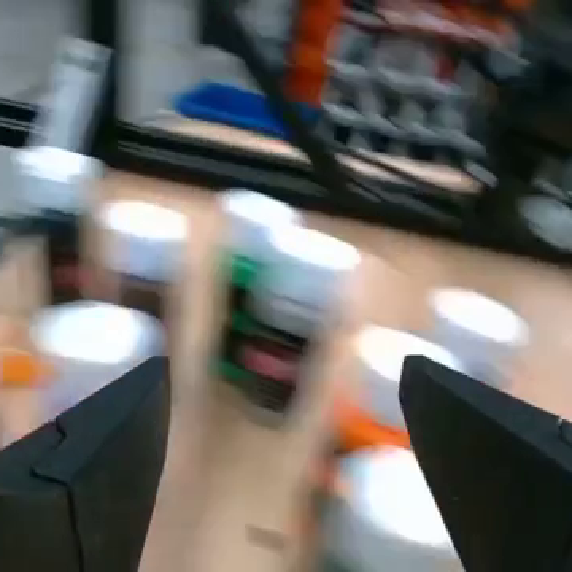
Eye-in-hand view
[request] Along the approach axis only, how far from the fingertips to the white cap @ (x=148, y=228) (centimeters)?
[reply] 11.0
[request] Tell me the sideways offset of the white cap @ (x=148, y=228) relative to the end effector. Give it in centimeters. Count right as positive.
[reply] -4.6
